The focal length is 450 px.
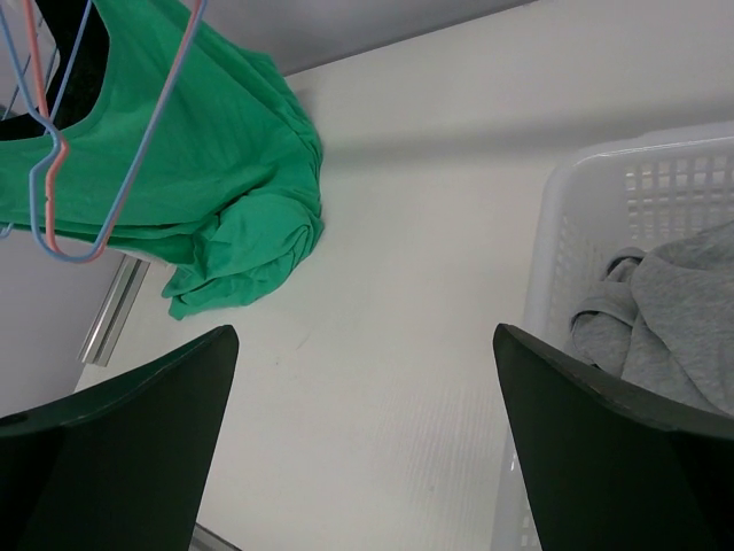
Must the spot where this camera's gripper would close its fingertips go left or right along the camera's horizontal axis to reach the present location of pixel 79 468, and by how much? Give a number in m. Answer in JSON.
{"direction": "left", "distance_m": 0.044}

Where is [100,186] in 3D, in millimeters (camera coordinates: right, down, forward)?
(-296, -105, 489)

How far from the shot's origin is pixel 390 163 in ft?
1.914

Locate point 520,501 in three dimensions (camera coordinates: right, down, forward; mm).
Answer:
(92, 133, 269)

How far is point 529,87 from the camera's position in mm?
512

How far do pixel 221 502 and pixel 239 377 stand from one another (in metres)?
0.148

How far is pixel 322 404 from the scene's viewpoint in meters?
0.496

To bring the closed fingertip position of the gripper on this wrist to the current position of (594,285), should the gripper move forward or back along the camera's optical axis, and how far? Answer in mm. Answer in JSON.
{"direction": "forward", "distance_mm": 175}

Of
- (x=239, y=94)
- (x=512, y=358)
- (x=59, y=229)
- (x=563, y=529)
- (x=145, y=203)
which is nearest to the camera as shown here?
(x=563, y=529)

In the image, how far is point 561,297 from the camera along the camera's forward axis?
318 millimetres

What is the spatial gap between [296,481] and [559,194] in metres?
0.382

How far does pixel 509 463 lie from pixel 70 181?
0.496m

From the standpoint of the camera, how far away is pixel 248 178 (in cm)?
63.6

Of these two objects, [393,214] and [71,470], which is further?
[393,214]

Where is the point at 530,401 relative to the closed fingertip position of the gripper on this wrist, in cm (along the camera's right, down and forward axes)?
(4.4, 1.4, -3.2)

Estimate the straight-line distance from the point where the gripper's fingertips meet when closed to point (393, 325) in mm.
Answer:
339

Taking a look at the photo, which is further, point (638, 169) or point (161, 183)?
point (161, 183)

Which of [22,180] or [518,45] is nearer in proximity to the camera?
[22,180]

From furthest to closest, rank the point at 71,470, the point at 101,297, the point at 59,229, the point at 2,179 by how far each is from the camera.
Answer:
the point at 101,297 > the point at 59,229 > the point at 2,179 > the point at 71,470

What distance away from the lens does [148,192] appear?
0.530 m

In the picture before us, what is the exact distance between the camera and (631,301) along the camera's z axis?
0.959 ft

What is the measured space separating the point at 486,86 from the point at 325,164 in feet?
0.803

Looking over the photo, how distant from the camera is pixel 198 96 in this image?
563 millimetres

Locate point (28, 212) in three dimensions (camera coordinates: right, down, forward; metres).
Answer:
(-0.340, -0.069, 0.442)

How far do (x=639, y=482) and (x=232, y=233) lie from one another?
0.580 meters

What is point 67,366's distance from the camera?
0.829 meters

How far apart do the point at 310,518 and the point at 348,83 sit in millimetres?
608
